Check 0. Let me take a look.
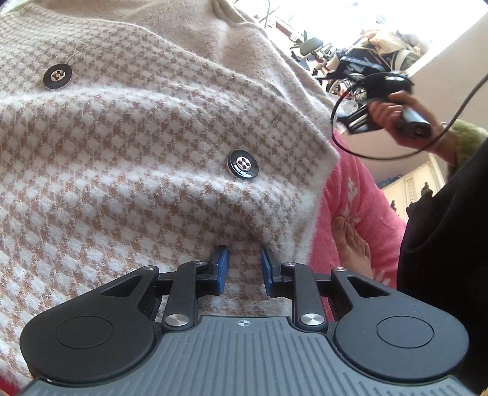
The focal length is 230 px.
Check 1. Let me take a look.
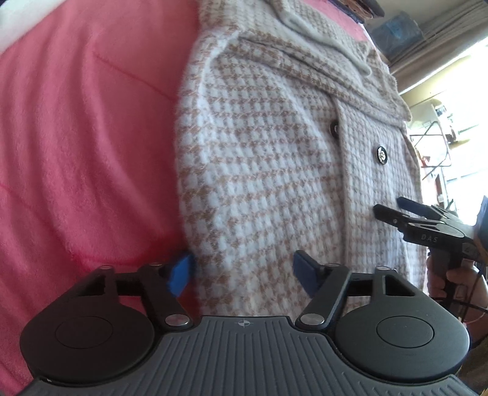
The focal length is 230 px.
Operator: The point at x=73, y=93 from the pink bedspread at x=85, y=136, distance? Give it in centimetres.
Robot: 4.0
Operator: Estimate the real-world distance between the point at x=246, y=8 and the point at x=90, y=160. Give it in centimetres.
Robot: 22.7
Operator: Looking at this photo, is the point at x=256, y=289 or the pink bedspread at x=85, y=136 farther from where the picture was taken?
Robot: point at x=256, y=289
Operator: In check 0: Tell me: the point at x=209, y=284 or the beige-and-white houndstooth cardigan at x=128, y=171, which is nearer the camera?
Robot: point at x=209, y=284
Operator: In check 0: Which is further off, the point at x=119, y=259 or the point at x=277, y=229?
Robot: point at x=277, y=229
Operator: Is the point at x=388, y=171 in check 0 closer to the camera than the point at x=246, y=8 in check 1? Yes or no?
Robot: no
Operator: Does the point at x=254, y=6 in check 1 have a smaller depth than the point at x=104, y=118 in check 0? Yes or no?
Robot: no
